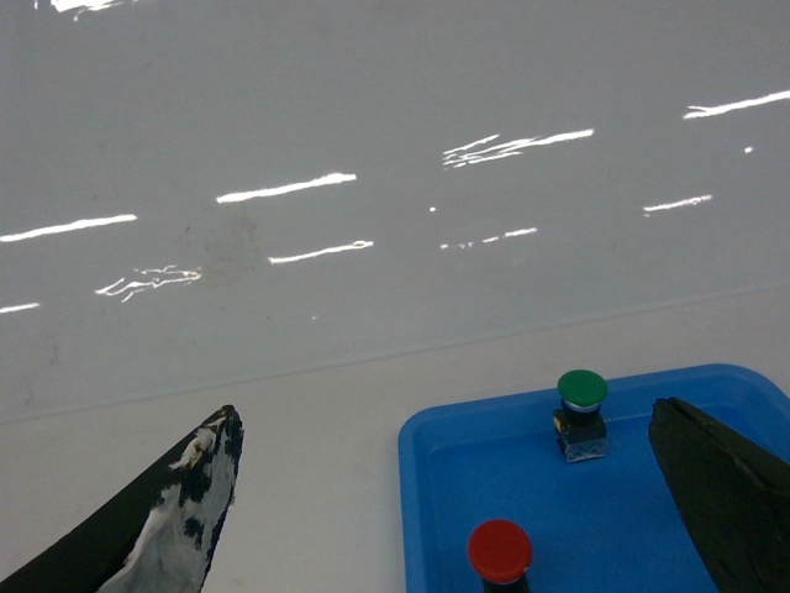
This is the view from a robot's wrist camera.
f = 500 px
If the camera had to face away from the green button at (583,388), which way would it rotate, right or left?
Answer:
left
Scanning this photo from top to bottom, which do you reach first, the red button at (500,546) or the green button at (583,388)?
Answer:
the green button
Tearing strips off a print of this image starting at its top, which of the green button at (583,388) or the red button at (500,546) is torn away first?
Answer:
the green button
